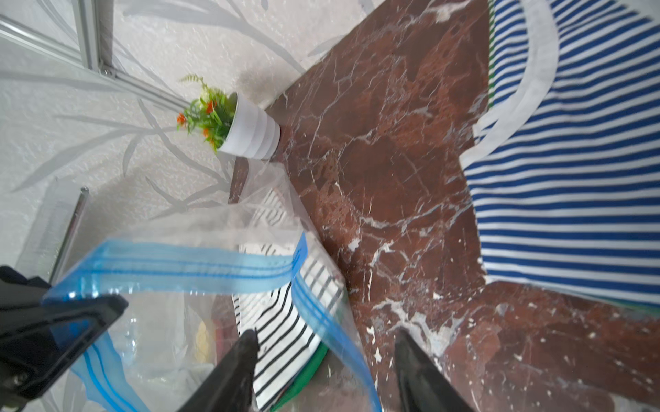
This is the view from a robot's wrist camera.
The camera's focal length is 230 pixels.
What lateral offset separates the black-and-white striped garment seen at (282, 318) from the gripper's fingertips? Left: 6.1 centimeters
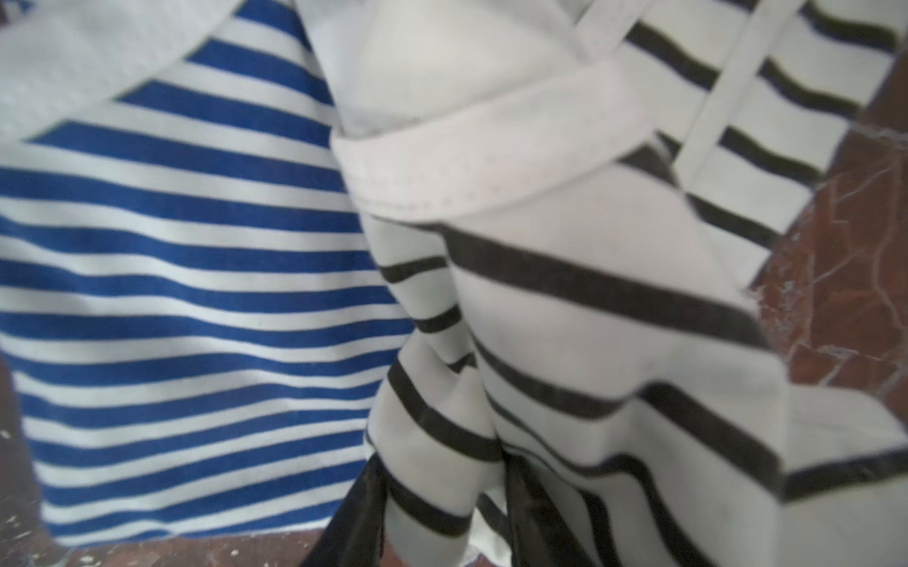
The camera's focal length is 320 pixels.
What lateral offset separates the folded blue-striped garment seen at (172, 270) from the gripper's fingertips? Left: 6.1 centimeters
